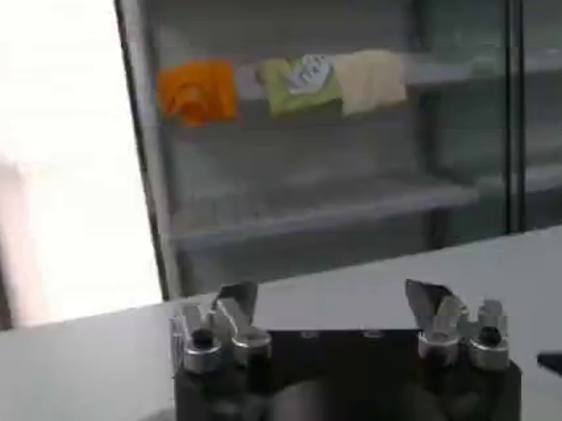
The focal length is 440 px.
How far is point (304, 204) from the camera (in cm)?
128.8
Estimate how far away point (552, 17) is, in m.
1.68
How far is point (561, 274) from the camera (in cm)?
56.1
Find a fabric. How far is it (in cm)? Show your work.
Location: (195, 87)
Edge pixels: (160, 100), (234, 88)
Size in pixels = √((234 - 160)² + (100 - 88)²) = 75 px
True size ≈ 18.1 cm
Distance = focal length × true size / size in pixels = 440 × 18.1 / 75 = 106.2 cm
